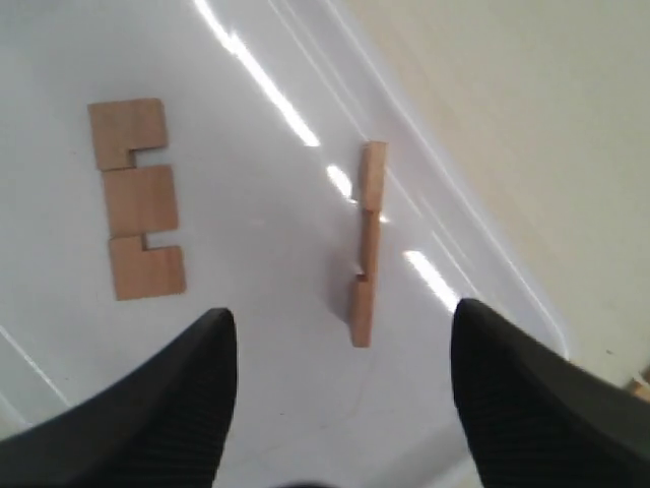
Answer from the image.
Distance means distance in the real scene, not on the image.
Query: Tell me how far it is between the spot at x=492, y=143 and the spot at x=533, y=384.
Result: 14.1 cm.
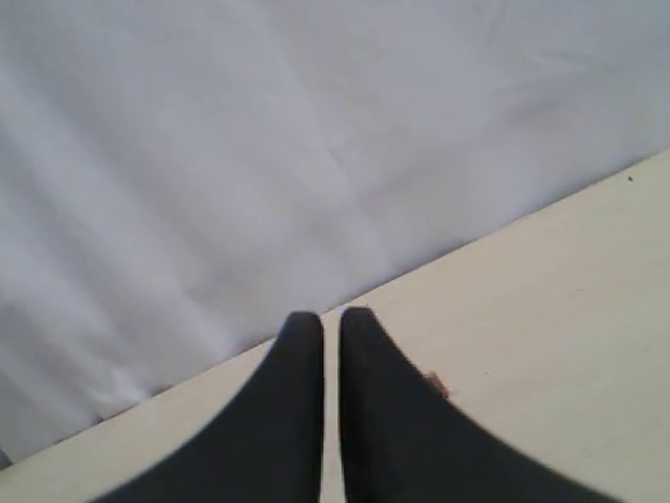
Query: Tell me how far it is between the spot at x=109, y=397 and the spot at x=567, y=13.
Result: 71.8 cm.
